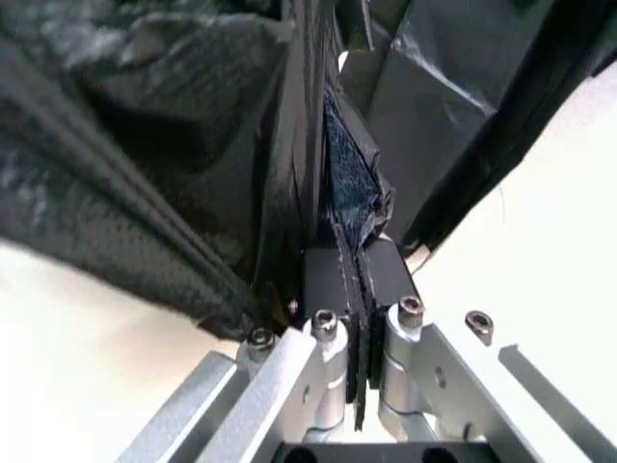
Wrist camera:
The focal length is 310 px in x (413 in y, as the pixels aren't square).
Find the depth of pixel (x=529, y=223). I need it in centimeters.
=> 27.3
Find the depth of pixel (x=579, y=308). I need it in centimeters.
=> 24.2
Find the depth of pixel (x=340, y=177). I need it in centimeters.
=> 12.3
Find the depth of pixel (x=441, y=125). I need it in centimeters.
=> 27.8
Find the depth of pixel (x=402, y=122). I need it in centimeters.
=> 30.3
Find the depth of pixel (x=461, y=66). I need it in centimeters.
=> 26.3
